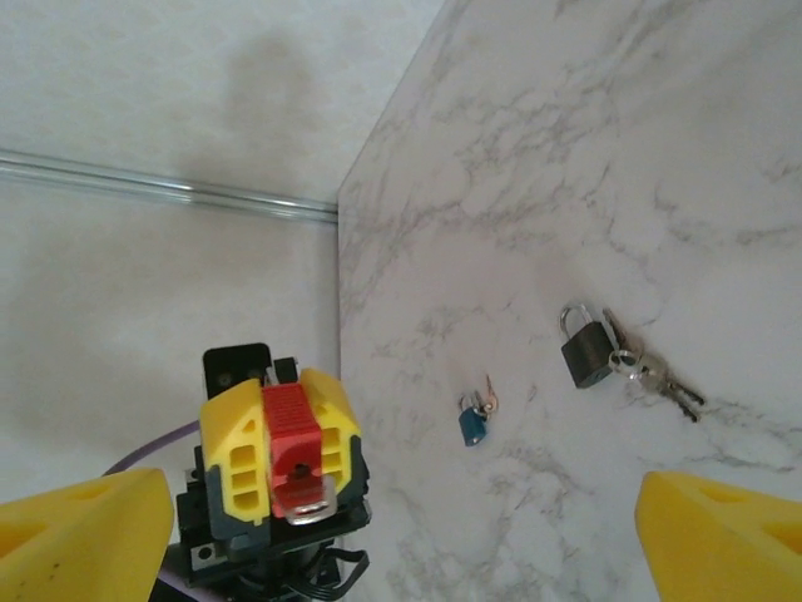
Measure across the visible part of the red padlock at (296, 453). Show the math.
Real span ≈ 5.9 cm
Edges: (287, 384), (307, 523)
Apparent span = √((307 − 287)² + (523 − 384)²) = 140 px
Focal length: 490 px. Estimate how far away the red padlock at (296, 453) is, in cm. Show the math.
Distance from the camera = focal length × real span ÷ apparent span = 490 × 5.9 ÷ 140 = 20.6 cm
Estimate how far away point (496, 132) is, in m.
0.416
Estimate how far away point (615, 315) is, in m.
0.283
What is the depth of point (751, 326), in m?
0.214
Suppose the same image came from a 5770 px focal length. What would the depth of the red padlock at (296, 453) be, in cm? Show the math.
Distance from the camera = focal length × real span ÷ apparent span = 5770 × 5.9 ÷ 140 = 243.2 cm
